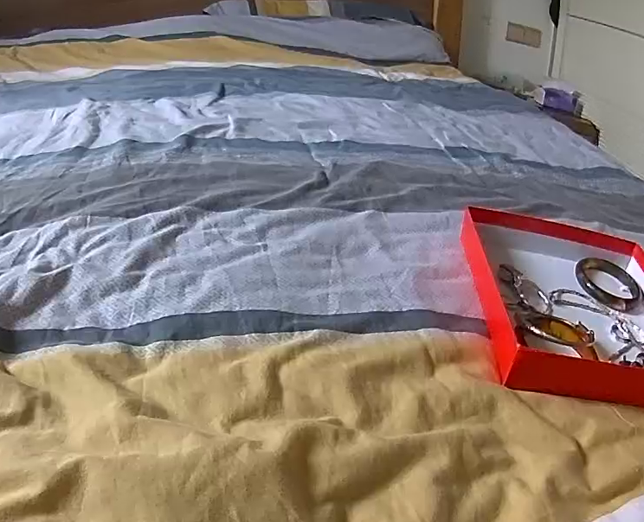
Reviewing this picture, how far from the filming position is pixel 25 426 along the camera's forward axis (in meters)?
0.26

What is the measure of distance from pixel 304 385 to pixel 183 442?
0.294 feet

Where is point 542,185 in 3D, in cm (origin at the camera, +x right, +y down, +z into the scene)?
(32.2, -12.4, 73.2)

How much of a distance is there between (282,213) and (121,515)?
368 mm

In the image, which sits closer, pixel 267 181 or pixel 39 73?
pixel 267 181

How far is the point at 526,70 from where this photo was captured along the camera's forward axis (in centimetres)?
211.8

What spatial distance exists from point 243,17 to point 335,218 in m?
1.29

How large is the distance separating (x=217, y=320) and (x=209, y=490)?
15.7 centimetres

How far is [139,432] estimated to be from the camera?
0.836ft

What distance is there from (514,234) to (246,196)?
10.87 inches

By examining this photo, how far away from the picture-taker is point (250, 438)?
0.26 m

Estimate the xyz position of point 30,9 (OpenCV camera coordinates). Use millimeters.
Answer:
(-957, -986, 1585)

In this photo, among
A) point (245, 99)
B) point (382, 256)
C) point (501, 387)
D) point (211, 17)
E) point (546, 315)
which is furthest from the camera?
point (211, 17)

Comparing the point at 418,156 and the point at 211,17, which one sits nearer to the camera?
the point at 418,156

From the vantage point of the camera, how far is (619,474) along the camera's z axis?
28.1cm

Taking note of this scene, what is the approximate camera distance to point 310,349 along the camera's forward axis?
0.35 meters

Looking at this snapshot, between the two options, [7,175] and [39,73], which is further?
[39,73]

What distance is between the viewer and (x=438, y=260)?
486mm

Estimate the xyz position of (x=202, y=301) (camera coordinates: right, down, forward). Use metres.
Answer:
(-0.086, 0.029, 0.382)

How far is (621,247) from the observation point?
0.51 metres

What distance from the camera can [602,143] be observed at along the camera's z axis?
1.86 metres

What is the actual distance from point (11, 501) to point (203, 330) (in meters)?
0.18

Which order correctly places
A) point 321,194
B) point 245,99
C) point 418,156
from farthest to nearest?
point 245,99 → point 418,156 → point 321,194
